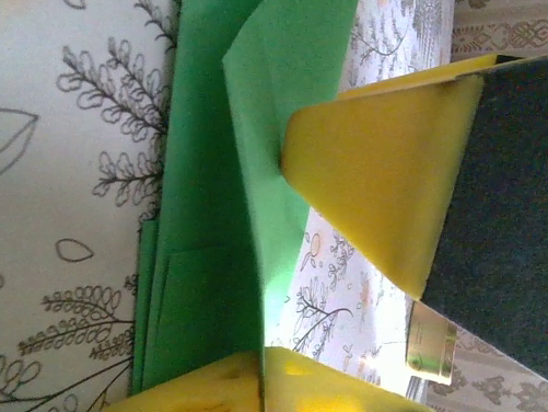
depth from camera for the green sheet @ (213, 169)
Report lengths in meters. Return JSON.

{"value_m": 0.090}

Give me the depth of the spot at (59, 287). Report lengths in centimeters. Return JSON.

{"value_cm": 6.2}

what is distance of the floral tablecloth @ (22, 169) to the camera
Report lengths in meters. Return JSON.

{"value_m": 0.055}

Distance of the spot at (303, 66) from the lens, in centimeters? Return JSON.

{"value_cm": 10.0}

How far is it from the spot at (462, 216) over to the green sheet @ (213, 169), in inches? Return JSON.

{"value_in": 1.9}

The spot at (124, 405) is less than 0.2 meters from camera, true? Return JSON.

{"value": true}

